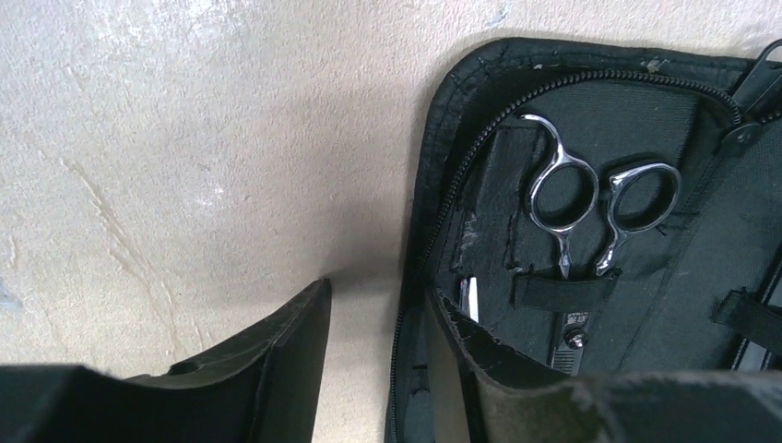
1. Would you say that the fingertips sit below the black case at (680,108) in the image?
Yes
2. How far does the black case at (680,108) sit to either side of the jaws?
Right: 97 mm
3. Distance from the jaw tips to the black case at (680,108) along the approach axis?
28 mm
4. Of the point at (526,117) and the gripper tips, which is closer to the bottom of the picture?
The gripper tips
